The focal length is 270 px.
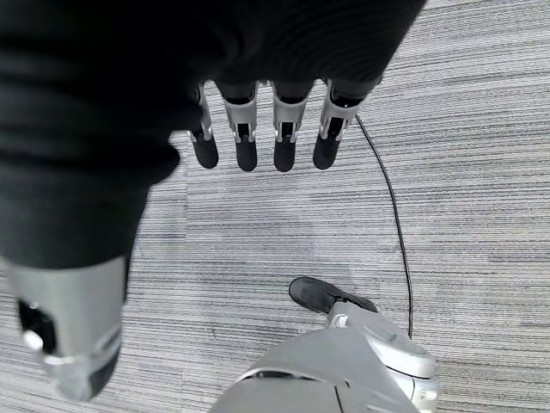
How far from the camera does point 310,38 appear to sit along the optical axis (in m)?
0.07

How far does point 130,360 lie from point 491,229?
0.83m

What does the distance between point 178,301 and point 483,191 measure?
0.68 metres

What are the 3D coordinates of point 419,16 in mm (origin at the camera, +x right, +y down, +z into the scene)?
(329, -423, 565)

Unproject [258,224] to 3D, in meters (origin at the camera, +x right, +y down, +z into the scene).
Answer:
(-0.009, 0.010, 0.611)

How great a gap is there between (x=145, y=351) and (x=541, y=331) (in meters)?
0.81

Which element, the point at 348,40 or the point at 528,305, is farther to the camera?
the point at 528,305

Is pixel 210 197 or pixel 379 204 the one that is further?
pixel 210 197

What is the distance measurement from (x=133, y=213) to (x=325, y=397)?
14.7 cm

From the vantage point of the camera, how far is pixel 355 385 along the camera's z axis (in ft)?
0.55

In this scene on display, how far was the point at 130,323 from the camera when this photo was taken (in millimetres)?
678

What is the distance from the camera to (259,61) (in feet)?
0.24

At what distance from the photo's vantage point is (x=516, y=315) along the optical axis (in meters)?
0.48

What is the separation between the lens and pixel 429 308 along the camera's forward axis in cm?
51.6

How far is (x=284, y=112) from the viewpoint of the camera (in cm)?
15.1

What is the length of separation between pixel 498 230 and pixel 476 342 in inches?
8.27

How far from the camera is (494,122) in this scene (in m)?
0.52

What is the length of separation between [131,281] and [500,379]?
31.39 inches

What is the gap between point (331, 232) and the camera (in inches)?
22.42

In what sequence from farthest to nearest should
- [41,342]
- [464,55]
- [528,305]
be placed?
[464,55]
[528,305]
[41,342]

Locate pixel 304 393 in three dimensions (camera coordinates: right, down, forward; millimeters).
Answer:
(24, 96, 150)

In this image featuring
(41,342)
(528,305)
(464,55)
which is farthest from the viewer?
(464,55)

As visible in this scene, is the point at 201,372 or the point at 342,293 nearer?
the point at 342,293
